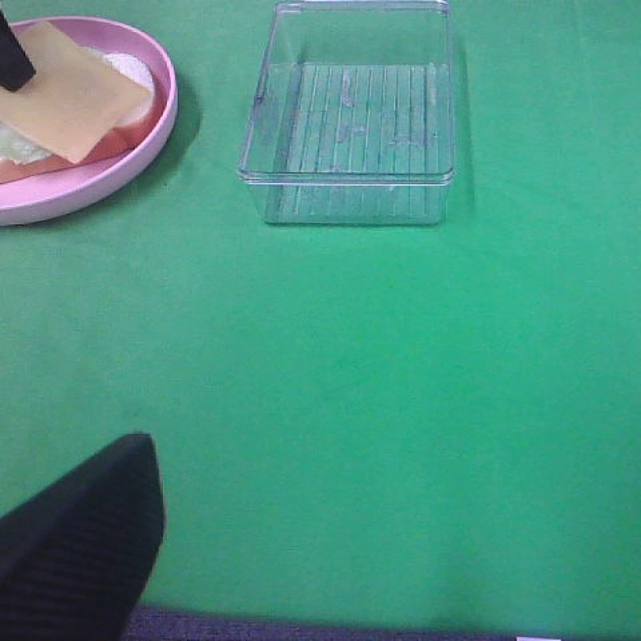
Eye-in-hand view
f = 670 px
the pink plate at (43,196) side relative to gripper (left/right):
left
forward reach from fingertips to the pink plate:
12.7 in
